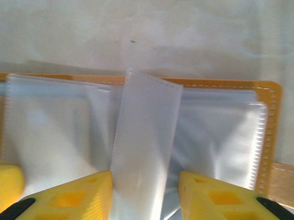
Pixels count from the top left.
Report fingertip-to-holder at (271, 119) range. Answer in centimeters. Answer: 6.8 centimeters
